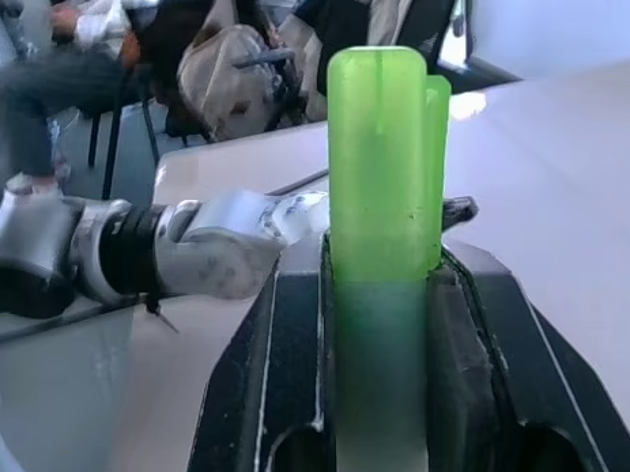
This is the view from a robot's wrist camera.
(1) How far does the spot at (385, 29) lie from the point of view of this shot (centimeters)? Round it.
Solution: The camera is 115 cm from the spot at (385, 29).
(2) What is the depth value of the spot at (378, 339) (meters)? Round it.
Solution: Approximately 0.08 m.
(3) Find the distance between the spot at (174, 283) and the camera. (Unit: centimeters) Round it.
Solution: Looks like 33 cm.
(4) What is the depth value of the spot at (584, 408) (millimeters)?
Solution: 61 mm from the camera.
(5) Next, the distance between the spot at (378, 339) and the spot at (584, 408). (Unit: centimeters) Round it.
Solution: The distance is about 3 cm.
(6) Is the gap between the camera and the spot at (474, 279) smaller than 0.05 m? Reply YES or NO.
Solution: NO
